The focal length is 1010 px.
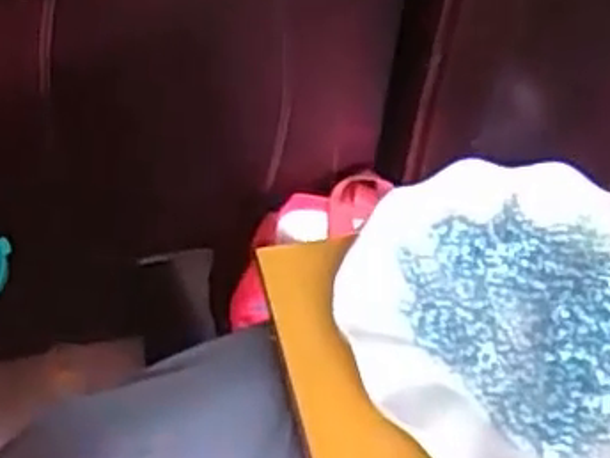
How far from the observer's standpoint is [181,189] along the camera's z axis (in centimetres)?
97.5

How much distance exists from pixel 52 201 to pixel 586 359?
1.995ft

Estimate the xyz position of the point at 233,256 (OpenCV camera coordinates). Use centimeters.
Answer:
(-7.4, 2.7, 102.3)

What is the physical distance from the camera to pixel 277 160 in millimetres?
963

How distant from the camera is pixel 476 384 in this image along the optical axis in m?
0.487

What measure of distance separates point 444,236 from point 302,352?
95mm

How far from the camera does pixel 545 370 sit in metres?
0.488

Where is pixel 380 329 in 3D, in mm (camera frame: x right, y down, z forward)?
(35, 47, 488)

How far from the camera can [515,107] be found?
0.865 meters

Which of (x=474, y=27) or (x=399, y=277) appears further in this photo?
(x=474, y=27)

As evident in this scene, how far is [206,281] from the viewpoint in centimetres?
101.9

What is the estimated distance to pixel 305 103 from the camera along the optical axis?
0.922 m

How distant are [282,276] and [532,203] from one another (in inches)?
5.47

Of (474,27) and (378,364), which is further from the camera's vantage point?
(474,27)

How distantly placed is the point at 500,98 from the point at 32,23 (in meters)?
0.398

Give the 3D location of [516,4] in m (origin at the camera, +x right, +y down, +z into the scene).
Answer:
(0.161, -0.173, 0.778)

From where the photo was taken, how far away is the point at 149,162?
95.1cm

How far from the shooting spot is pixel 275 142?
95.0cm

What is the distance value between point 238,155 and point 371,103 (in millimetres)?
135

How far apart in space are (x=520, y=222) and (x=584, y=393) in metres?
0.098
